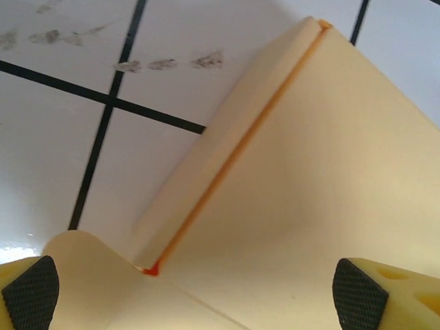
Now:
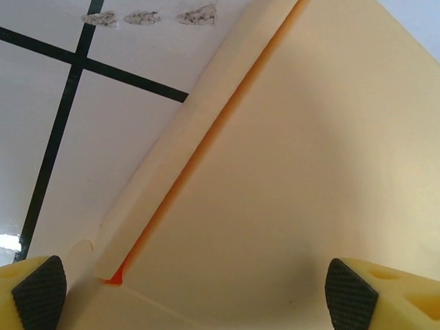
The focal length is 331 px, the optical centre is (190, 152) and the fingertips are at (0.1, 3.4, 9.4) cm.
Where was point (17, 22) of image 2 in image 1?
[61, 72]
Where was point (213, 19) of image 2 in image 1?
[220, 63]
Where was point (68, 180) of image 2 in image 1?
[103, 197]
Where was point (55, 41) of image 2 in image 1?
[92, 85]
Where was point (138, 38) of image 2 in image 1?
[159, 81]
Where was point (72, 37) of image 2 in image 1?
[106, 81]
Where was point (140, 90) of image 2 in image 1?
[164, 124]
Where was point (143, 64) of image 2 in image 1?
[165, 102]
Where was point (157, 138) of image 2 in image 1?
[178, 164]
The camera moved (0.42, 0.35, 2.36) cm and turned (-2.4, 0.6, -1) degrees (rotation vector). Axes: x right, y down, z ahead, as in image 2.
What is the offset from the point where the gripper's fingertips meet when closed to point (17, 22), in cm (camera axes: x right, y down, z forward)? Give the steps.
Match in image 1: (61, 72)
Lens distortion: small
With the camera's turn undone = (61, 72) rotated by (2.4, -0.6, 1) degrees = (57, 54)
Disparity in x = 57 - 17 = 40 px
Pixels from centre = 57 - 190 = -133 px
Depth = (focal length × move right - pixels from centre × move ahead) / disparity = (331 × 0.42 - (-133) × 2.36) / 40 = (139.02 - (-313.88)) / 40 = 452.9 / 40 = 11.3 cm
Right of the camera = (x - centre x) × depth / focal length = (17 - 190) × 11.3 / 331 = -5.9 cm
Down from the camera = (y - centre y) × depth / focal length = (22 - 152) × 11.3 / 331 = -4.4 cm
From the fingertips = (right, down, depth) - fingertips = (-5.9, -4.4, 11.3) - (0.1, 3.4, 9.4) = (-6.0, -7.8, 1.9) cm
Between the fingers? no
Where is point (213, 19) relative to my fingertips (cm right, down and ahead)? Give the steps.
Match in image 1: (220, 63)
Lens distortion: small
With the camera's turn undone = (220, 63) rotated by (2.4, -0.6, 1) degrees = (219, 49)
Disparity in y = 49 - 19 = 30 px
Pixels from centre = 49 - 152 = -103 px
Depth = (focal length × move down - pixels from centre × move ahead) / disparity = (331 × 0.35 - (-103) × 2.36) / 30 = (115.85 - (-243.08)) / 30 = 358.93 / 30 = 12.0 cm
Right of the camera = (x - centre x) × depth / focal length = (213 - 190) × 12.0 / 331 = 0.8 cm
Down from the camera = (y - centre y) × depth / focal length = (19 - 152) × 12.0 / 331 = -4.8 cm
From the fingertips = (right, down, depth) - fingertips = (0.8, -4.8, 12.0) - (0.1, 3.4, 9.4) = (0.7, -8.2, 2.6) cm
Between the fingers? no
